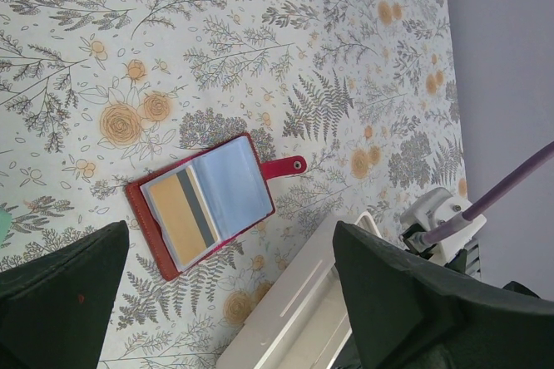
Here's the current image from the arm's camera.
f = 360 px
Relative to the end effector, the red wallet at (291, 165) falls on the right.
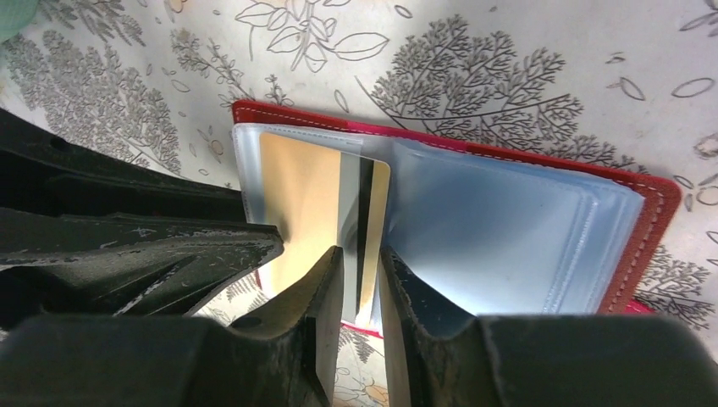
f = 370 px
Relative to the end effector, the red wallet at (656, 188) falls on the right.
